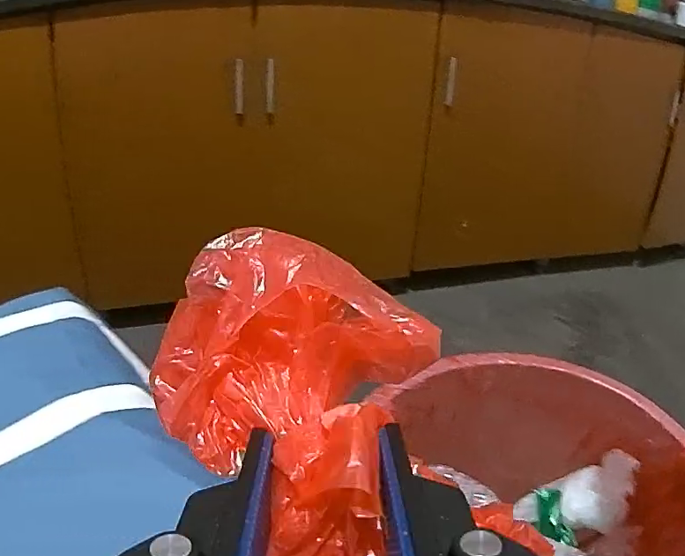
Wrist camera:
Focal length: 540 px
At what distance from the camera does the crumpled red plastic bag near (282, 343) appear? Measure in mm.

130 mm

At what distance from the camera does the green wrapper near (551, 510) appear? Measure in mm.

348 mm

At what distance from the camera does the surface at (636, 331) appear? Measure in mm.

1303 mm

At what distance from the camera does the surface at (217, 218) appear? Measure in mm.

1124 mm

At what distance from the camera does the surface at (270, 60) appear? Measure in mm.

979 mm

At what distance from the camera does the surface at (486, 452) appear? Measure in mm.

441 mm

